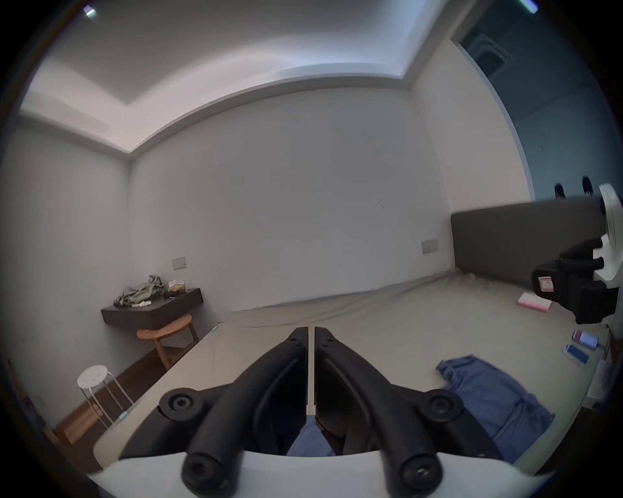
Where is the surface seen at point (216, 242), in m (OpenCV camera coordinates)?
(-0.787, -0.064, 1.388)

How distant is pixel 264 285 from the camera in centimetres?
140.0

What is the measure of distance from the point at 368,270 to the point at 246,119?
1.67 meters

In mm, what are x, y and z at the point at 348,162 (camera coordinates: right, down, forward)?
(286, -682, 1322)

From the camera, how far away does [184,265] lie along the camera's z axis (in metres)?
1.41

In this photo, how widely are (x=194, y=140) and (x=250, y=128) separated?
1.955ft

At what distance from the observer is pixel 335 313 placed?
42.64 inches

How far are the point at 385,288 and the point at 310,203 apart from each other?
2.839 feet

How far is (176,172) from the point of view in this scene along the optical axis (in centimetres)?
135.6

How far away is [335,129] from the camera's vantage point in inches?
51.37

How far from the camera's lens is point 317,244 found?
1370 millimetres

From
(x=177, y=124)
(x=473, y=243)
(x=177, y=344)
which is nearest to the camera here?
(x=473, y=243)

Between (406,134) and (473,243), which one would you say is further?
(406,134)

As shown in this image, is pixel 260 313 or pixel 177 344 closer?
pixel 260 313

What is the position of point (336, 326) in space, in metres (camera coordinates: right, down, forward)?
(0.131, 0.409, 0.923)

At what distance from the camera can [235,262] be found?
1.40 meters

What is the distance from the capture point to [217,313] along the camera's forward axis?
4.699 ft

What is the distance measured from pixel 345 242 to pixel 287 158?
803 millimetres

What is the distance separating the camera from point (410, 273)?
1367mm

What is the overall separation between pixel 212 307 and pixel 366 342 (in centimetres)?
133.0

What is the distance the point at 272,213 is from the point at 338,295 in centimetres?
80.8

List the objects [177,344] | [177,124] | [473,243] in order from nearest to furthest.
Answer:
1. [473,243]
2. [177,124]
3. [177,344]
